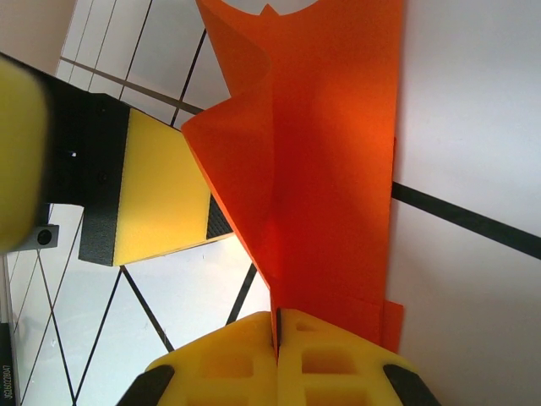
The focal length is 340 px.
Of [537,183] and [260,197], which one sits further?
[260,197]

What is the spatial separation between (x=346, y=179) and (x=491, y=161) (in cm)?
3.5

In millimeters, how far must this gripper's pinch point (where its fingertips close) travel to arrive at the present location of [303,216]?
34

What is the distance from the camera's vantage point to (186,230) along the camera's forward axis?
11.3 centimetres

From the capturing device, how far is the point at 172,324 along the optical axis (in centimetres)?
14.9

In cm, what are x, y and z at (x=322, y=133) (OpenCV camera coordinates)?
(1.6, -2.2, 10.2)

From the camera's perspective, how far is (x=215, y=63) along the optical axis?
0.162 m

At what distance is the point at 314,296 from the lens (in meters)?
0.095

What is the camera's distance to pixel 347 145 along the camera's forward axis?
9.6cm

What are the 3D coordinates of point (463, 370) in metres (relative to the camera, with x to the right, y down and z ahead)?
(0.041, 0.035, 0.069)

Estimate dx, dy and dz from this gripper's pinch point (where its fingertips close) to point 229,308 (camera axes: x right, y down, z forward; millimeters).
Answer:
(-17, 3, 31)

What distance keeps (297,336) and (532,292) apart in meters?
0.048

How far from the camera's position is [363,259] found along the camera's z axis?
8.8 centimetres

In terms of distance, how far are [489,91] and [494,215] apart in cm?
2.8

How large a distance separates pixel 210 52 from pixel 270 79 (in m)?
0.064

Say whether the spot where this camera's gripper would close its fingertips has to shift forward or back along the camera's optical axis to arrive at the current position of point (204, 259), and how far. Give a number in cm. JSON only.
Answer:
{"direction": "forward", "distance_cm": 4.7}

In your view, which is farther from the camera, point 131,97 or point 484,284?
point 131,97

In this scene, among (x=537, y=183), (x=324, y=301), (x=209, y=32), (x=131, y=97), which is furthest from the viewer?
(x=131, y=97)

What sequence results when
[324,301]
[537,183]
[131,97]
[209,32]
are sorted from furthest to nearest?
1. [131,97]
2. [209,32]
3. [324,301]
4. [537,183]

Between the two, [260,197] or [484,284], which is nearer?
[484,284]

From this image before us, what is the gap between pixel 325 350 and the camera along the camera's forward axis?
7.1cm

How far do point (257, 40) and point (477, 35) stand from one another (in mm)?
80

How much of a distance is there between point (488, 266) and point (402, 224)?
21 mm

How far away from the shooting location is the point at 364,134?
9.3 centimetres

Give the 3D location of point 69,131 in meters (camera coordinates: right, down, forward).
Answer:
(-0.073, -0.027, 0.121)

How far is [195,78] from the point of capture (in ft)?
0.569

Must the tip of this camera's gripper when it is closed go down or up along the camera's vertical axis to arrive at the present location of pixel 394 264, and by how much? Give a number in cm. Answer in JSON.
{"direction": "up", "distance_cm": 2.0}
